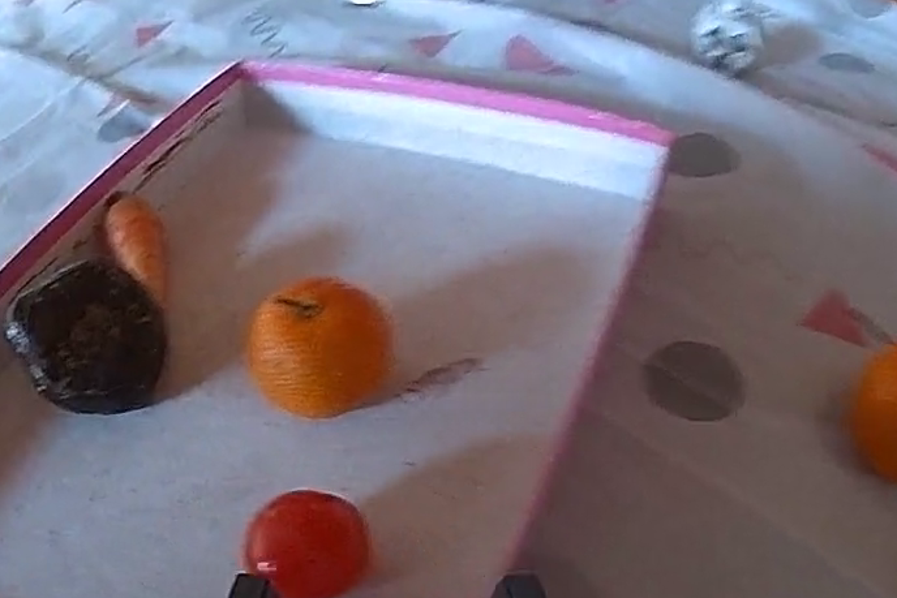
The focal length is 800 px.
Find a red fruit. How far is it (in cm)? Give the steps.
Pixel: (304, 541)
Edges: (265, 506), (352, 584)
Size in the image = √((352 − 265)² + (584 − 506)²) = 117 px
True size ≈ 2.7 cm
Distance from the camera = focal length × true size ÷ size in the image = 800 × 2.7 ÷ 117 = 18.5 cm
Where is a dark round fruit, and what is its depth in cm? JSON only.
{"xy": [86, 328], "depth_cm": 22.5}
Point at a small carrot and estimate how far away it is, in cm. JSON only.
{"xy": [137, 241], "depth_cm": 26.5}
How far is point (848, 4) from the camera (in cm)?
34.8
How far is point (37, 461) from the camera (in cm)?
22.8
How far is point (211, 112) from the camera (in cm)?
31.5
